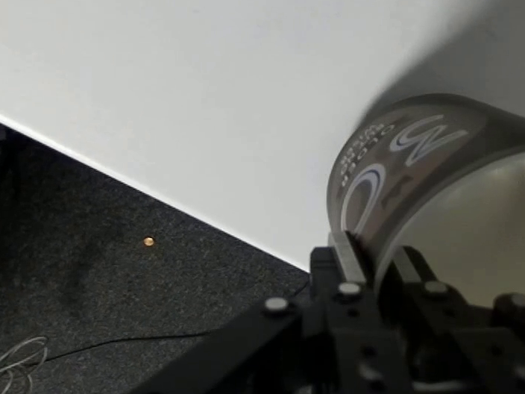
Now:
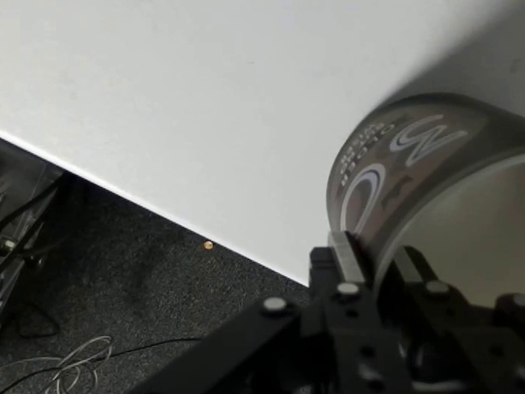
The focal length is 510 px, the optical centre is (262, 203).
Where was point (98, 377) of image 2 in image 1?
[32, 382]
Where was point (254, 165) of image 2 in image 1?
[198, 120]
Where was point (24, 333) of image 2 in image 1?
out of view
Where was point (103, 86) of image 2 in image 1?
[38, 34]
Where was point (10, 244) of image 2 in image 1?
out of view
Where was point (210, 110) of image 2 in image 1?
[152, 62]
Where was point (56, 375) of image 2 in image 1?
out of view
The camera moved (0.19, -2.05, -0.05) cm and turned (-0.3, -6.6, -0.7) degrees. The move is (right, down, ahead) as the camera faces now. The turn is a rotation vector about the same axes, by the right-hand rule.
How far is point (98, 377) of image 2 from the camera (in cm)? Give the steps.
Match in image 1: (32, 382)
Lens distortion: small
Corrected for the turn = (32, 382) rotated by (0.3, 6.6, 0.7) degrees = (98, 369)
Parallax in y = 369 - 377 = -8 px, too small to triangulate
Depth by eye ~ 143.4 cm
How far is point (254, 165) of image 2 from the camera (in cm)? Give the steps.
Match in image 1: (198, 120)
Lens distortion: small
Corrected for the turn = (198, 120) rotated by (0.3, 6.6, 0.7) degrees = (258, 117)
Parallax in y = 117 - 165 = -48 px
Pixels from centre = 117 - 203 = -86 px
Depth = (focal length * move down - pixels from centre * move ahead) / parallax = (510 * (-2.05) - (-86) * (-0.05)) / (-48) = (-1045.5 - 4.3) / (-48) = -1049.8 / (-48) = 21.9 cm
